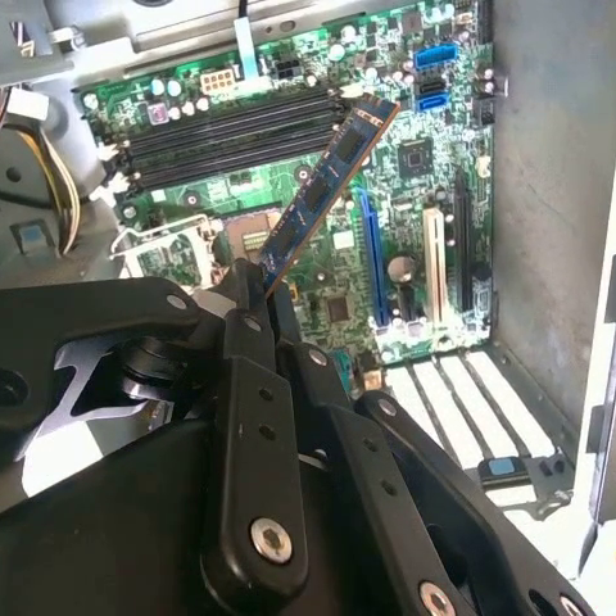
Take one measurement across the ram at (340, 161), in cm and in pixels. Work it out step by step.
True span: about 5.8 cm
Edge pixels: (266, 274), (381, 99)
Apparent span = sqrt((381 - 266)^2 + (274 - 99)^2) = 209 px
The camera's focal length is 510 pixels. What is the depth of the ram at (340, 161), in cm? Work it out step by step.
Distance = focal length * true span / apparent span = 510 * 5.8 / 209 = 14.2 cm
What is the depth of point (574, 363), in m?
0.282
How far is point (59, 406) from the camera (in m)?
0.091
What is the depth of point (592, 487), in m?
0.250
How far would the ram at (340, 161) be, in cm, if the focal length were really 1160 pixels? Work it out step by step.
Distance = focal length * true span / apparent span = 1160 * 5.8 / 209 = 32.2 cm
